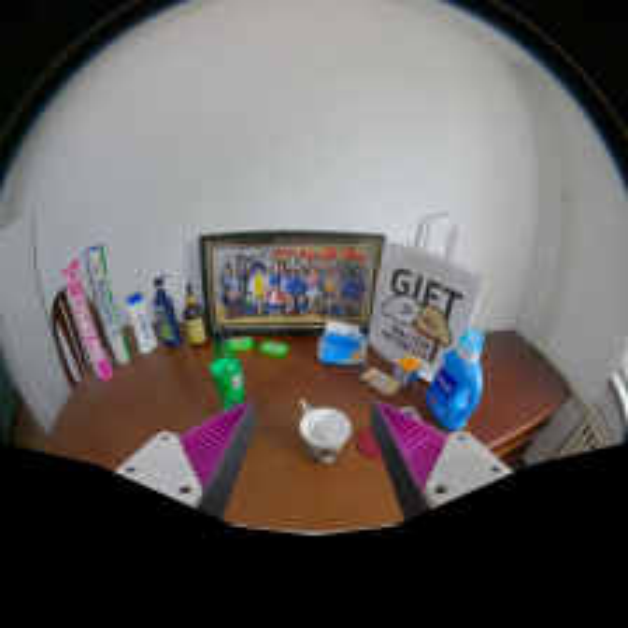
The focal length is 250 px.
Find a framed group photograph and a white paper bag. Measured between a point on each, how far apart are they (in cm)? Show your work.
Framed group photograph: pixel (292, 281), depth ≈ 80.8 cm
White paper bag: pixel (427, 298), depth ≈ 59.8 cm
Difference in the image plane ≈ 37.5 cm
Depth difference = 80.8 - 59.8 = 21.0 cm
Total distance = √(difference in the image plane² + depth difference²) = √(37.5² + 21.0²) = 43.0 cm
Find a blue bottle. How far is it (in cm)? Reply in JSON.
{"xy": [458, 385], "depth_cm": 46.0}
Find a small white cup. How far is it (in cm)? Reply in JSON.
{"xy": [326, 430], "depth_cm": 45.4}
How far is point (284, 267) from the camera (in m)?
0.793
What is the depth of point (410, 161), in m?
0.702
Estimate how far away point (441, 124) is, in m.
0.621
